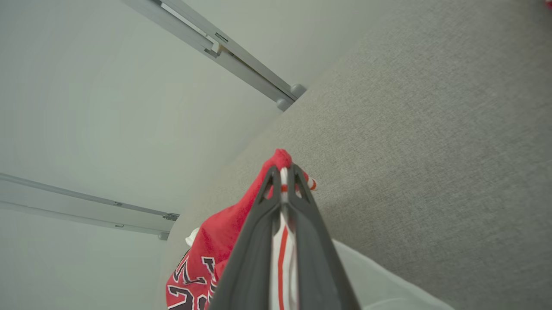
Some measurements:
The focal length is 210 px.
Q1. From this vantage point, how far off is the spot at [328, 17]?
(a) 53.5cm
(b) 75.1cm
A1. a

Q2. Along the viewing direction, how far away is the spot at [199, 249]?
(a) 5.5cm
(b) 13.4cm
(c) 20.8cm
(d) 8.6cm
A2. c

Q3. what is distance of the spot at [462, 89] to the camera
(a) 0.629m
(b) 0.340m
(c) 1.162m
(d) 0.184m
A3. d

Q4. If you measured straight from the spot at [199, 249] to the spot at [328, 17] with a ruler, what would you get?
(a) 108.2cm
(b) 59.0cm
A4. b

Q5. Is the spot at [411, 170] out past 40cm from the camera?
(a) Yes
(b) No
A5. b

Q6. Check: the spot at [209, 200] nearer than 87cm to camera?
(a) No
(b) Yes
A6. b

